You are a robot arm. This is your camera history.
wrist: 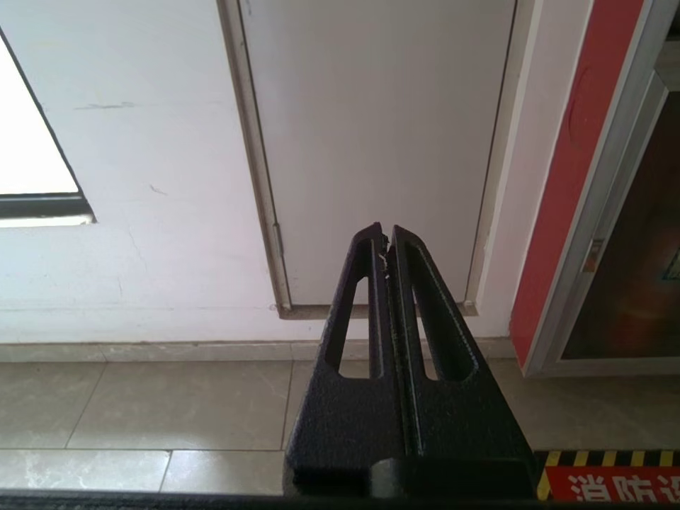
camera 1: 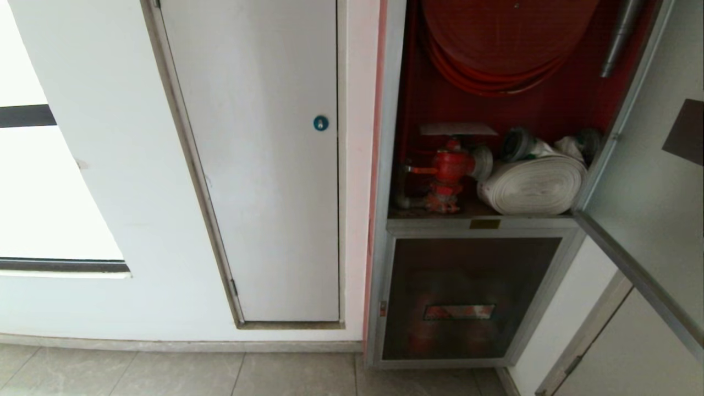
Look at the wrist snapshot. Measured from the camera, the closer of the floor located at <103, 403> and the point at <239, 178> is the point at <239, 178>.
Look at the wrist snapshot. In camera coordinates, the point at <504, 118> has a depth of 95.5cm.
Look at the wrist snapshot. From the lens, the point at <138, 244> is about 118.8cm away.
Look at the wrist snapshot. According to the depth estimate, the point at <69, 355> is 147.2cm from the camera.
